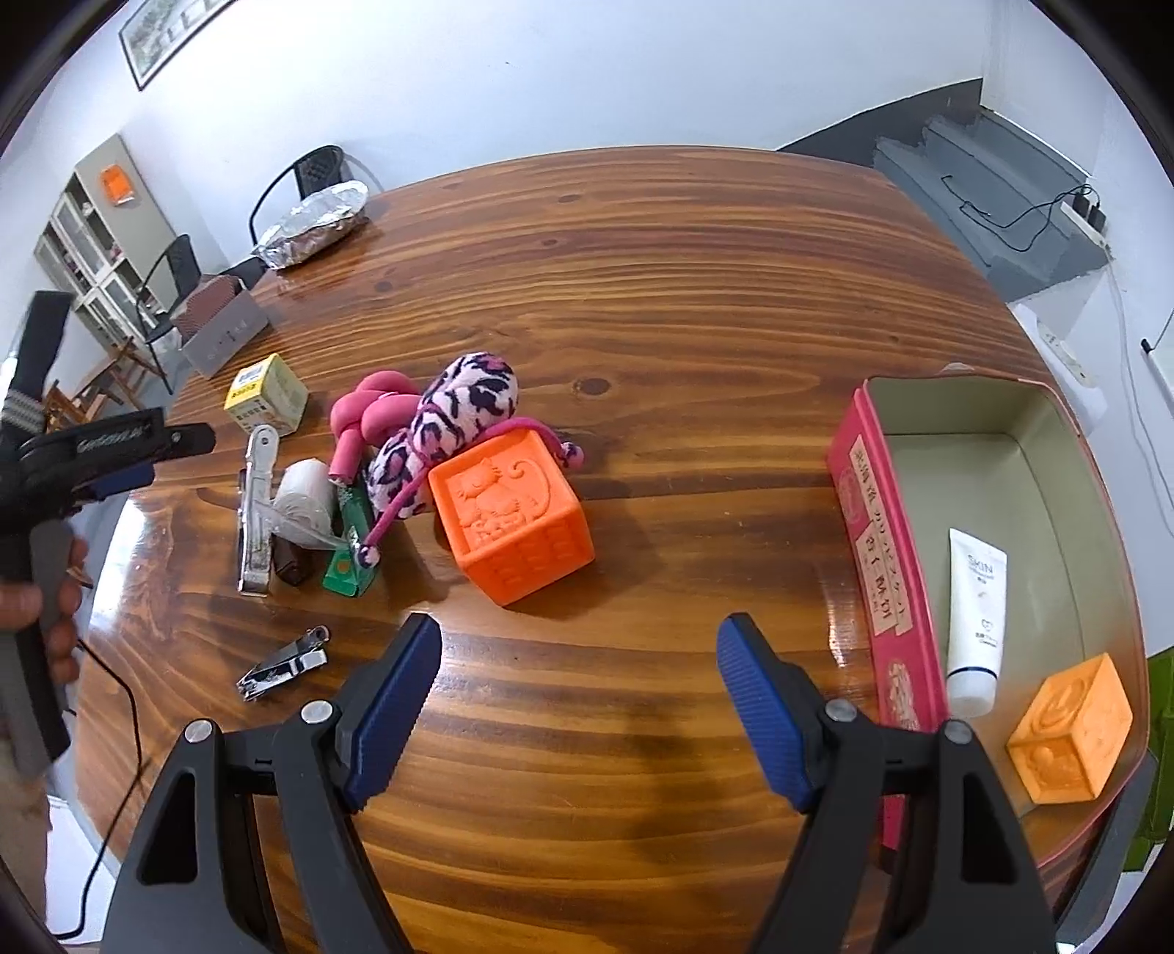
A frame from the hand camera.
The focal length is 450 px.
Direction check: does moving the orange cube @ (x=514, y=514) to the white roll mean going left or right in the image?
left
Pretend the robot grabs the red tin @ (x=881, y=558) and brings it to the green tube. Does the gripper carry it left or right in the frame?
left
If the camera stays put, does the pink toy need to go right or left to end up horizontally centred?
right
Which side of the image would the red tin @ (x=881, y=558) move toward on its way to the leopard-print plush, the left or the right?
left
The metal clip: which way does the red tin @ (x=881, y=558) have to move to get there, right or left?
left
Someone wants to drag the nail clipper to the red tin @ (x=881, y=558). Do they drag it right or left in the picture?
right
